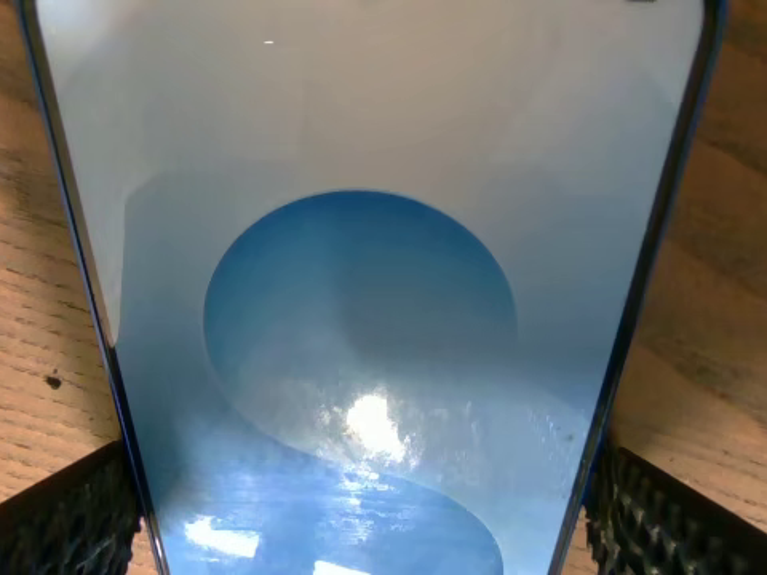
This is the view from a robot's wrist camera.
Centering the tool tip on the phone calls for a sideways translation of 1mm to the right.
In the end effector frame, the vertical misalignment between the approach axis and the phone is 57mm up.
